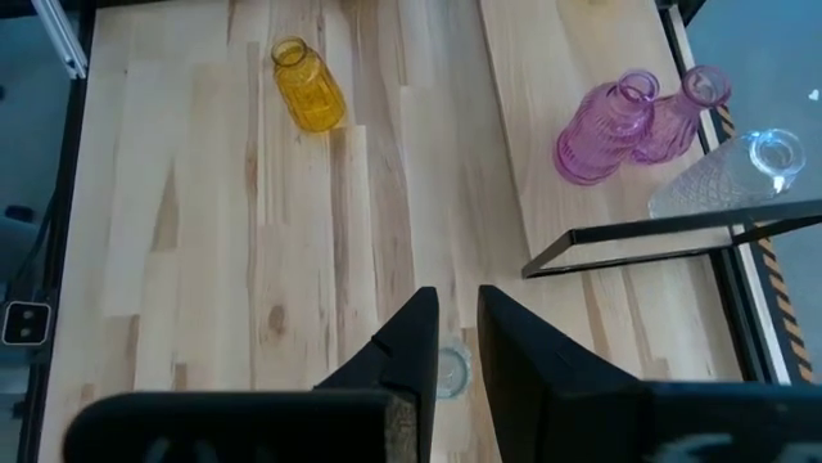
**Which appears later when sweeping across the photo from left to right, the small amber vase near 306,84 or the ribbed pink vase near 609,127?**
The ribbed pink vase.

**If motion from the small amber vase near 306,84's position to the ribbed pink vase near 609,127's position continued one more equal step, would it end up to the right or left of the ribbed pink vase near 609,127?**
Right.

